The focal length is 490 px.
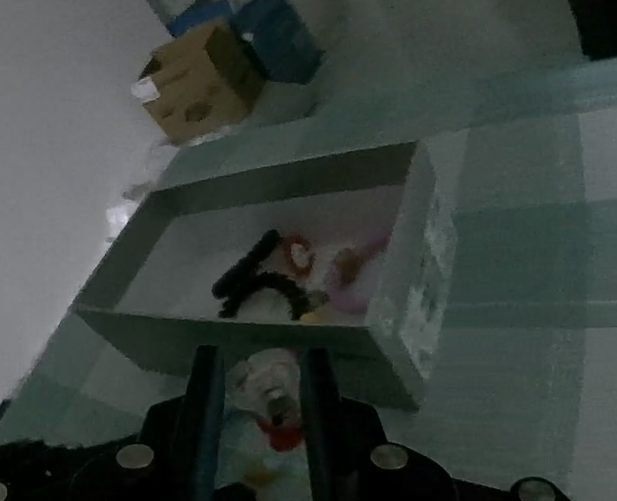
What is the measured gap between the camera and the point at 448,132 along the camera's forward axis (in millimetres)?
286

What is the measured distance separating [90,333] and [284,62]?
113.8 cm

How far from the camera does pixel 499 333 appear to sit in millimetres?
182

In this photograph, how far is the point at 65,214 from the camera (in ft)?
3.351

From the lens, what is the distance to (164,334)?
8.08 inches

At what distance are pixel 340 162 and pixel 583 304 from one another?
0.122m

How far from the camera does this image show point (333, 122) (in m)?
0.361

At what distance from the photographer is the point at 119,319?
213mm

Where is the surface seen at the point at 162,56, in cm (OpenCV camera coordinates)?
(-37.5, -50.7, 116.2)

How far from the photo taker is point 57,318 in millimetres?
1007

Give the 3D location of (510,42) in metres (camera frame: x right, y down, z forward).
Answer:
(0.504, -0.497, 1.044)

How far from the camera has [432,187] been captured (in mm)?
198

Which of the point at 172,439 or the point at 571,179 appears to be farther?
the point at 571,179

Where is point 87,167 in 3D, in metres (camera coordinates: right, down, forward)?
(-0.522, -0.197, 1.066)

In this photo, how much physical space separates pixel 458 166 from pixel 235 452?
0.612 feet

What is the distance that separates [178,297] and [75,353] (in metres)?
0.093

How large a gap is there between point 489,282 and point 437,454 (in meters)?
0.078

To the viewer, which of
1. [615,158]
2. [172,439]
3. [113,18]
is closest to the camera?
[172,439]

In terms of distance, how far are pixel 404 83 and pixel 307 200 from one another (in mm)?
1005

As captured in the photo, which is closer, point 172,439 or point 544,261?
point 172,439

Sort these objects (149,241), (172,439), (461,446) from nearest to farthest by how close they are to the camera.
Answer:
1. (172,439)
2. (461,446)
3. (149,241)

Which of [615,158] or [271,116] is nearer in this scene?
[615,158]

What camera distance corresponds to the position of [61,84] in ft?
3.260
